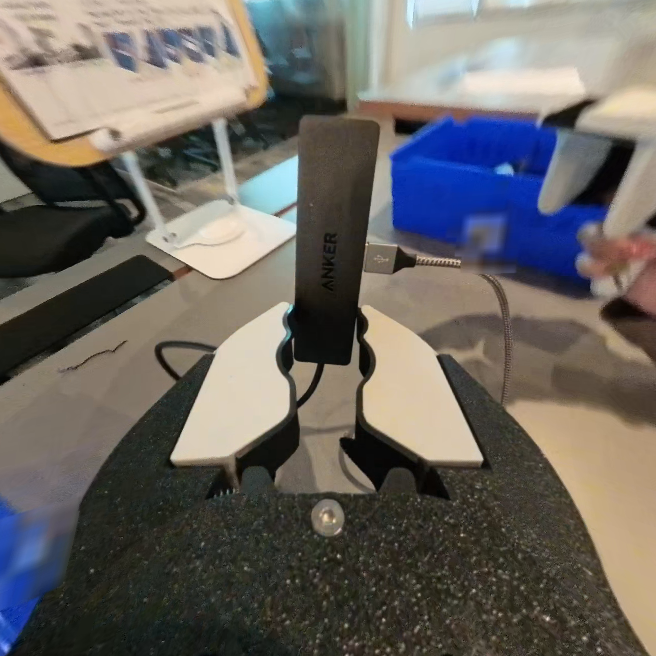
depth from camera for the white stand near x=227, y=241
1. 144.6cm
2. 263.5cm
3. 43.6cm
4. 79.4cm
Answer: 3
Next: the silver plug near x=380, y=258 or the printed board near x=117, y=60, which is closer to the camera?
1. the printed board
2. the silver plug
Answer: 2
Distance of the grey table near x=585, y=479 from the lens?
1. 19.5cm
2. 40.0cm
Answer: 1
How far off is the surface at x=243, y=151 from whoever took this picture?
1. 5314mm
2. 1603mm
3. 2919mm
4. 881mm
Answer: 3
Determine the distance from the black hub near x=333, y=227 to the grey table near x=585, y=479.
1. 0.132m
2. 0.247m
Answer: 2
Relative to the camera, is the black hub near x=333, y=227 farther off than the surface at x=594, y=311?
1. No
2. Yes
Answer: 1
